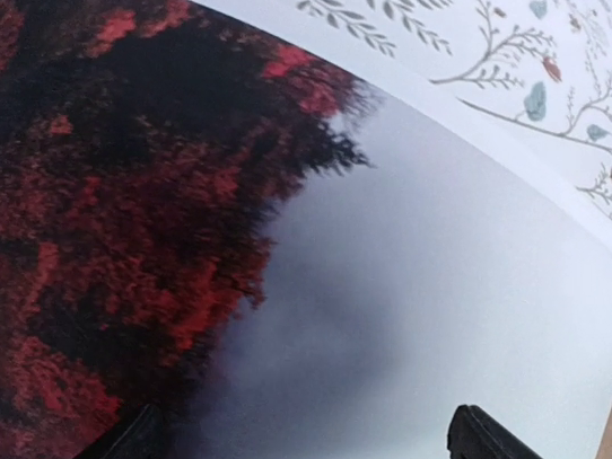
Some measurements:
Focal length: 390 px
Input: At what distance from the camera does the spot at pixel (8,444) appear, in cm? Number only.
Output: 8.0
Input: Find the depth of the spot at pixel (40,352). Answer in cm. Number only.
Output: 8.9
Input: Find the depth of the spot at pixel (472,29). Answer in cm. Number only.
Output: 15.6
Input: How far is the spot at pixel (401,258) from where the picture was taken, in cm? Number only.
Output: 12.4
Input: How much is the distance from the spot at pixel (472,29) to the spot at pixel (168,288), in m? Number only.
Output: 0.172
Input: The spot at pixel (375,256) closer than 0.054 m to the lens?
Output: no
